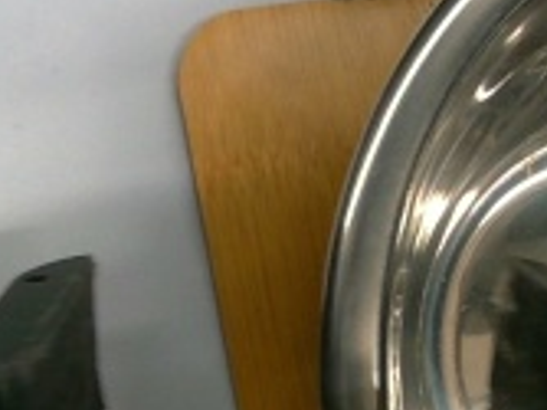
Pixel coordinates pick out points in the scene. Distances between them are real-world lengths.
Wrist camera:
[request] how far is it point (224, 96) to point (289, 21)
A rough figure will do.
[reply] It's about 2cm.
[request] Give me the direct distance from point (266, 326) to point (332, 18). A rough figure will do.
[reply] Estimated: 6cm.
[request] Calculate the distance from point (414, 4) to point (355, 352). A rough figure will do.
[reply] Roughly 8cm.
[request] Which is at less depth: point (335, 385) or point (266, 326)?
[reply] Closer: point (335, 385)
